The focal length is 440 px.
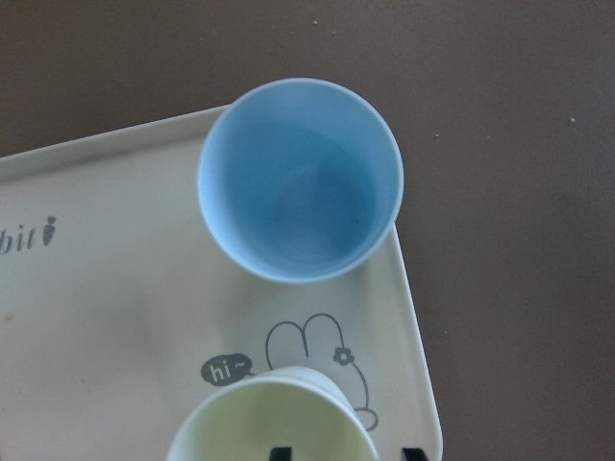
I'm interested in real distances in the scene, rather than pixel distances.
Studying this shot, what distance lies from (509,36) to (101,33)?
0.796ft

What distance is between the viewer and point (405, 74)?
25.2 cm

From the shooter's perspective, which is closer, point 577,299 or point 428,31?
point 577,299

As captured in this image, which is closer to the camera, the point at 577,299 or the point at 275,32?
the point at 577,299

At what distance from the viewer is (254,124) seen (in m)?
0.18

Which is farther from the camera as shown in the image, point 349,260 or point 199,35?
point 199,35

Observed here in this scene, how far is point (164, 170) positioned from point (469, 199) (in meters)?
0.17

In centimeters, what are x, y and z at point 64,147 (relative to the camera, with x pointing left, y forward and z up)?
(14.3, 26.0, 4.8)

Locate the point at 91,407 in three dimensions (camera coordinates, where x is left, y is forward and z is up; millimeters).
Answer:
(120, 246, -99)

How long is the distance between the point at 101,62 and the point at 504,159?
0.24 meters

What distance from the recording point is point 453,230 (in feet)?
0.78

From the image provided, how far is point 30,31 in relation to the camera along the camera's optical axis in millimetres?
279

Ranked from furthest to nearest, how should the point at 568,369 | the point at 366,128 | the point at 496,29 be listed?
1. the point at 496,29
2. the point at 568,369
3. the point at 366,128

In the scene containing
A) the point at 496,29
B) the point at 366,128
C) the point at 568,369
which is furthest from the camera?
the point at 496,29

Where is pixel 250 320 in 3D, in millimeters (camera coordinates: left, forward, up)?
(32, 243, -50)

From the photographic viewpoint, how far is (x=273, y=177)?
0.772 feet

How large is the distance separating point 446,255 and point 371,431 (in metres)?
0.10

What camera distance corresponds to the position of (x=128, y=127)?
0.27 metres

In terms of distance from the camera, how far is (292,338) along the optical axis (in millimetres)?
239

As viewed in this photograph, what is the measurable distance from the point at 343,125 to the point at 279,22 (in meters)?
0.12

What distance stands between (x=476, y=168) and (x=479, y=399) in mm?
121

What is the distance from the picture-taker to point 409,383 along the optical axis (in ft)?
0.76

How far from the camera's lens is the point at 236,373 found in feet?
0.79
